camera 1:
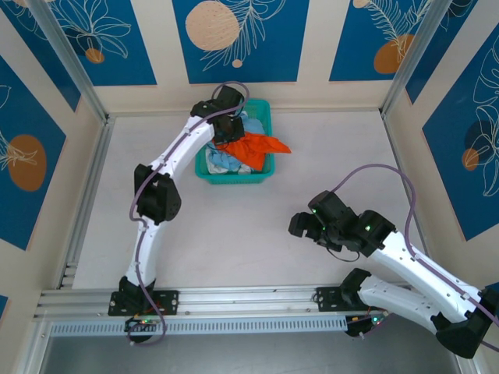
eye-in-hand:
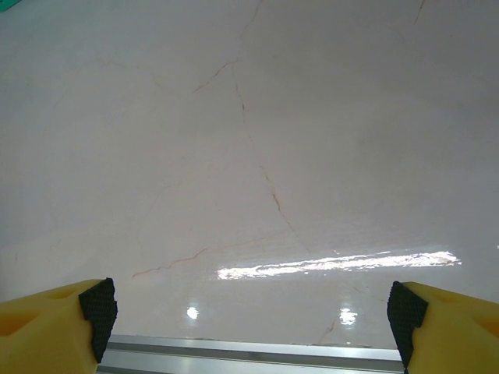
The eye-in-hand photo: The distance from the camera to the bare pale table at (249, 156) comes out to 237 millimetres.
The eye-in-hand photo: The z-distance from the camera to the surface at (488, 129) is 177 millimetres.
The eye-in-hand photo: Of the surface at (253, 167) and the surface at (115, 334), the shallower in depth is the surface at (253, 167).
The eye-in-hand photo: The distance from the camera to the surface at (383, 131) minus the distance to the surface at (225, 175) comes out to -49 millimetres.
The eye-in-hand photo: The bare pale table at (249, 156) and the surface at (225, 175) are 26 millimetres apart.
